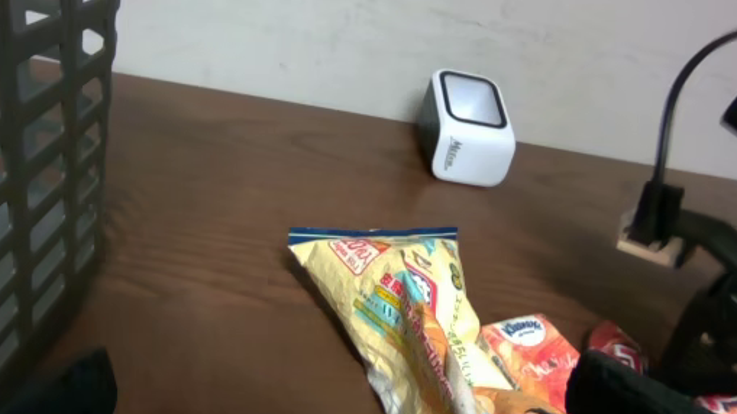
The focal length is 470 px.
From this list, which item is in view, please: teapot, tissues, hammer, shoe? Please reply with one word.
Tissues
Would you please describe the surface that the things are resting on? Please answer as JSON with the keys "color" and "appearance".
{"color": "brown", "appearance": "wood grain"}
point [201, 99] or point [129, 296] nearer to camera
Pretty sure it's point [129, 296].
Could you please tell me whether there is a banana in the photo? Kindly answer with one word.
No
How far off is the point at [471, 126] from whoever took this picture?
It's about 50.3 centimetres away.
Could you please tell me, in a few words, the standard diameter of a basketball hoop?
18 inches (about 46 cm)
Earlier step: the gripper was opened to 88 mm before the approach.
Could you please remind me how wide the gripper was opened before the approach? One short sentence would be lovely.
The gripper was opened to 88 mm.
